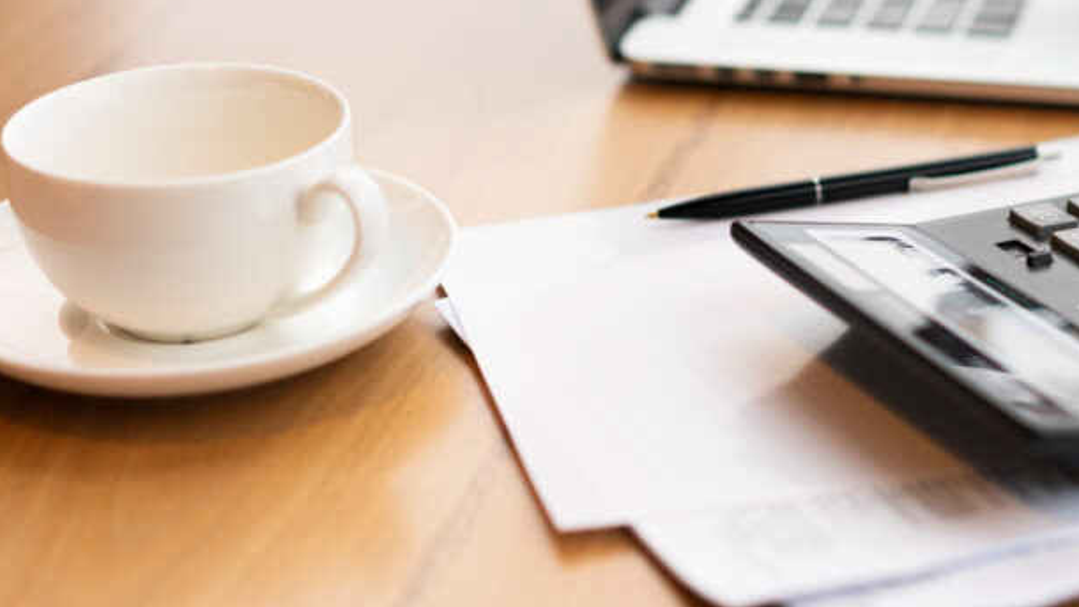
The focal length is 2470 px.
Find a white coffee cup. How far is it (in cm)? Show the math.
Location: (191, 195)
Edge pixels: (7, 184), (384, 202)
Apparent span = sqrt((384 - 7)**2 + (202 - 184)**2) = 377 px
Physical span ~ 10.2 cm
Depth = focal length * physical span / apparent span = 2470 * 10.2 / 377 = 66.8 cm
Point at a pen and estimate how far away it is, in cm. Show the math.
Location: (858, 186)
Edge pixels: (648, 215), (1058, 153)
Apparent span = sqrt((1058 - 648)**2 + (215 - 153)**2) = 415 px
Physical span ~ 13.3 cm
Depth = focal length * physical span / apparent span = 2470 * 13.3 / 415 = 79.2 cm
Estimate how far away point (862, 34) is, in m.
0.913
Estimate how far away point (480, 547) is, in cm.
62.8
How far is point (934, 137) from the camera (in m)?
0.853
